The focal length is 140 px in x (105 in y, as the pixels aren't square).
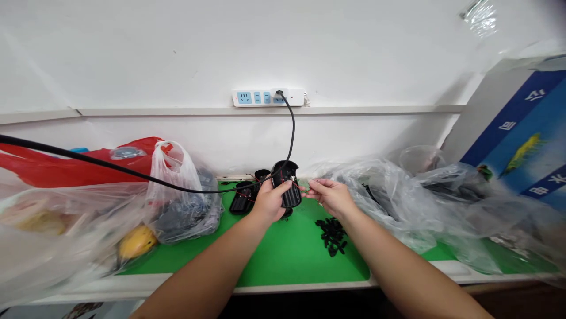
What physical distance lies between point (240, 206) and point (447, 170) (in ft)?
1.723

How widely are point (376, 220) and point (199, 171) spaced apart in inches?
19.45

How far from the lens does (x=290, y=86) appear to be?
0.377m

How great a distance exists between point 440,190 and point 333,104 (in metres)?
0.448

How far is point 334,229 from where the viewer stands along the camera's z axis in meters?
0.350

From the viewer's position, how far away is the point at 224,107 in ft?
1.254

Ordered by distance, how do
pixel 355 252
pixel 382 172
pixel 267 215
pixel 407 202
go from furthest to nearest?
1. pixel 382 172
2. pixel 407 202
3. pixel 355 252
4. pixel 267 215

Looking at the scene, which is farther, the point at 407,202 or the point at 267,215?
the point at 407,202

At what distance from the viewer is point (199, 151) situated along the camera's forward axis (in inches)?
19.31

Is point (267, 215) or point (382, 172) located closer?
point (267, 215)

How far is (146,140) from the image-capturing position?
432 millimetres

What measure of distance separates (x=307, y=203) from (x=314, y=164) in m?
0.194

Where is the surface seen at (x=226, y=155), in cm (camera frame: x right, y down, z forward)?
(-21.6, -2.2, 50.1)

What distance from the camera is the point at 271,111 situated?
1.277 feet

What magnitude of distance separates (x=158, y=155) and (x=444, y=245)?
67.4 centimetres

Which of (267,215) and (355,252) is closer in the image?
(267,215)

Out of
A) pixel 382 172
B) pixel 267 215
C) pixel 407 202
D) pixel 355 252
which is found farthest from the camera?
pixel 382 172

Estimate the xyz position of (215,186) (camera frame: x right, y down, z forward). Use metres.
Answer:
(-0.226, 0.111, 0.443)

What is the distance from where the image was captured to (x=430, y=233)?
0.978 feet

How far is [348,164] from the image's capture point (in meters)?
0.522

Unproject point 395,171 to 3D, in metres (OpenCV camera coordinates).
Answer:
(0.316, 0.047, 0.404)

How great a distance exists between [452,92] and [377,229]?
0.542 m

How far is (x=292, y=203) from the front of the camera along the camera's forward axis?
314 mm
